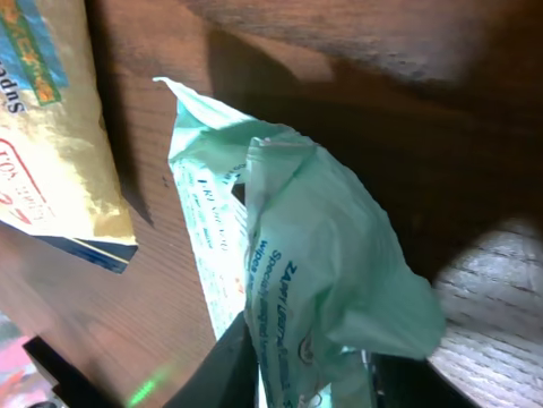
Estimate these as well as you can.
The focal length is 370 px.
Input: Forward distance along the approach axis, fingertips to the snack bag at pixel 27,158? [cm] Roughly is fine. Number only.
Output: 3
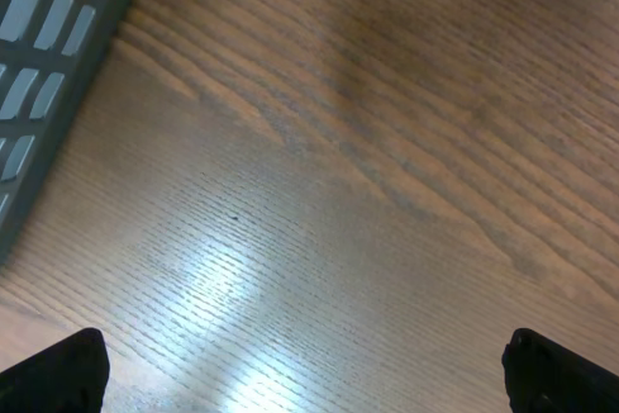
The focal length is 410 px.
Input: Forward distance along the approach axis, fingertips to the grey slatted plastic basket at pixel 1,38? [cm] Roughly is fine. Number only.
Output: 9
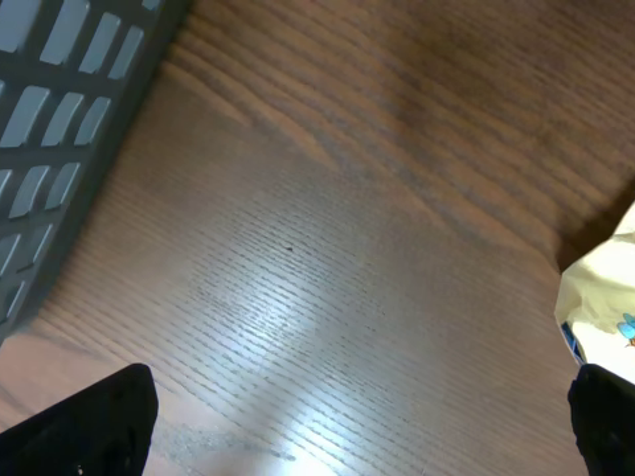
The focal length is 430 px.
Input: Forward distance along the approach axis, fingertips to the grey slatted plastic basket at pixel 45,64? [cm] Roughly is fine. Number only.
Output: 9
